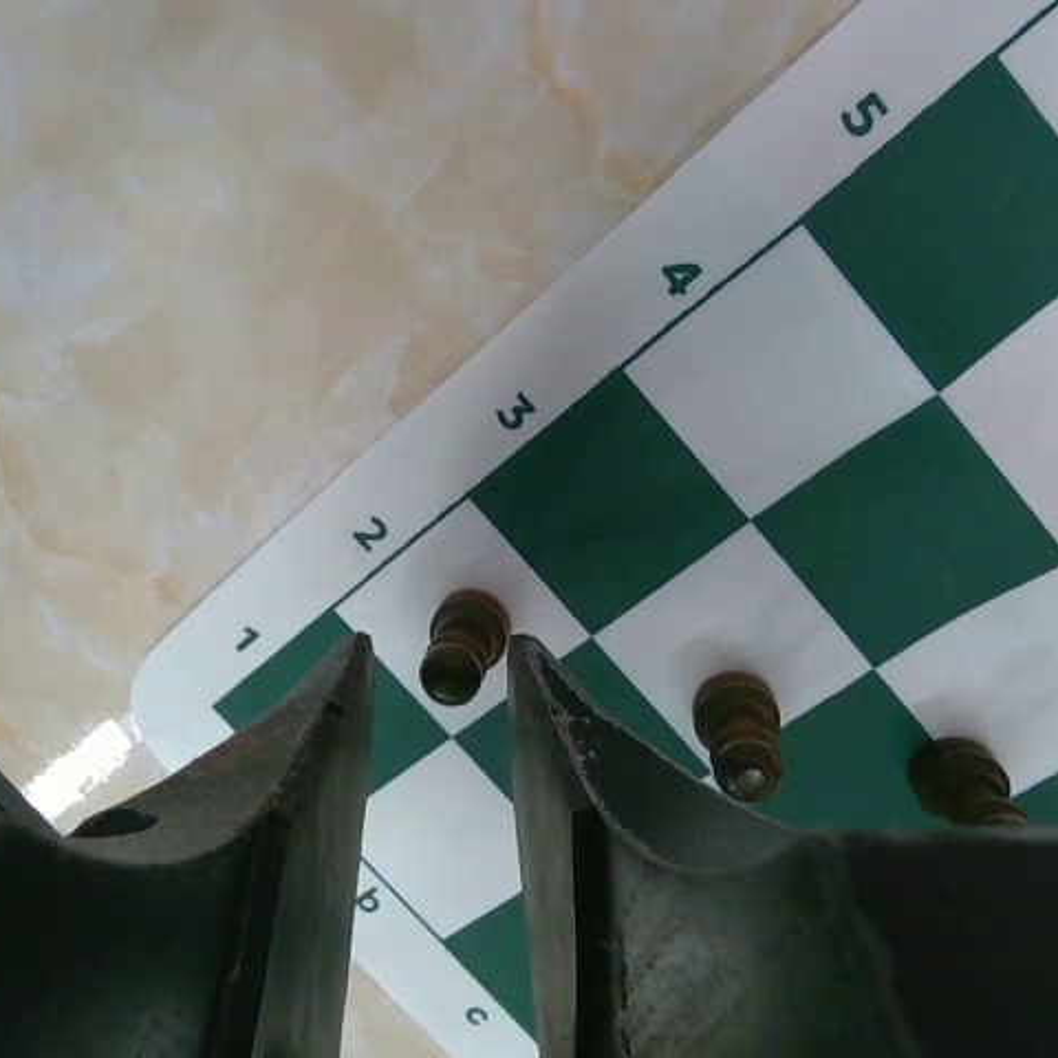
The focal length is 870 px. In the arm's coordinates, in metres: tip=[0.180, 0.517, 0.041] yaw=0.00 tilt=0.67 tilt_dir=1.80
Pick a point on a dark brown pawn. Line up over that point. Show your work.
Dark brown pawn: pixel (470, 627)
Going straight down, the gripper lands at: (441, 653)
Error right in the image ≈ 0.003 m
Error up in the image ≈ 0.001 m
Image right, in the arm's axes = (cos(yaw), sin(yaw)) = (cos(0.00), sin(0.00)) = (1.000, 0.000)
Image up, in the arm's axes = (-sin(yaw), cos(yaw)) = (0.000, 1.000)
Move = error right · image right + error up · image up = 0.003 · (1.000, 0.000) + 0.001 · (0.000, 1.000) = (0.003, 0.001) m
New position = tip + move = (0.180, 0.517) + (0.003, 0.001) = (0.183, 0.518) m
Length of the move = √(0.003² + 0.001²) = 0.003 m
Lined up before moving (within 0.02 m)? 0.003 < 0.02, so yes
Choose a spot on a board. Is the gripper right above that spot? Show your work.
Board: pixel (827, 435)
Going straight down, the gripper lands at: (441, 653)
Error right in the image ≈ 0.064 m
Error up in the image ≈ 0.037 m
Image right, in the arm's axes = (cos(yaw), sin(yaw)) = (cos(0.00), sin(0.00)) = (1.000, 0.000)
Image up, in the arm's axes = (-sin(yaw), cos(yaw)) = (0.000, 1.000)
Move = error right · image right + error up · image up = 0.064 · (1.000, 0.000) + 0.037 · (0.000, 1.000) = (0.064, 0.037) m
New position = tip + move = (0.180, 0.517) + (0.064, 0.037) = (0.244, 0.554) m
Length of the move = √(0.064² + 0.037²) = 0.074 m
Lined up (within 0.02 m)? 0.074 ≥ 0.02, so no
